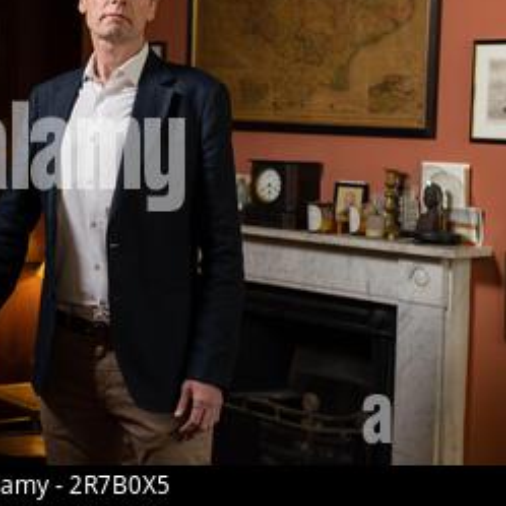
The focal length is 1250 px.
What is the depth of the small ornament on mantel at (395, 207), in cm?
403.9
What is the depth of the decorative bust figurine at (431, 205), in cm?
385.5
